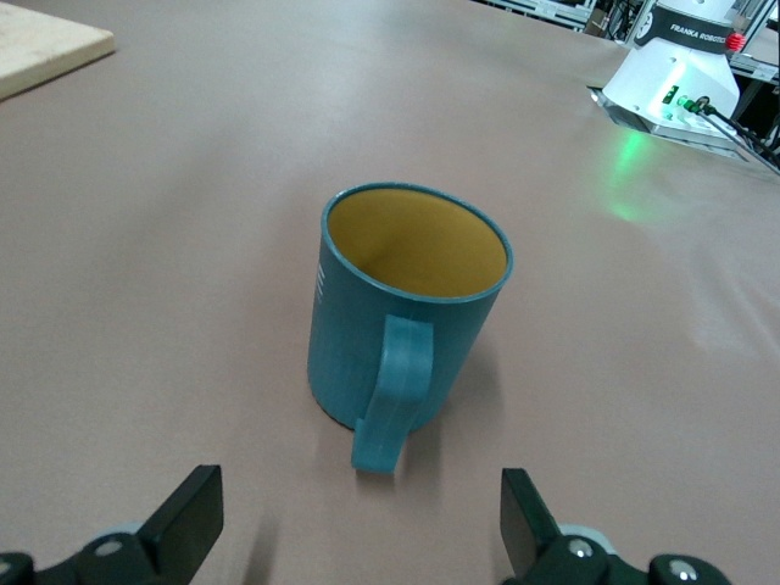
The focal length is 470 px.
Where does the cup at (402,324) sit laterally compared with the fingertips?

right 0.5 in

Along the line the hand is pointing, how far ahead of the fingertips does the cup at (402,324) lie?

around 0.3 in

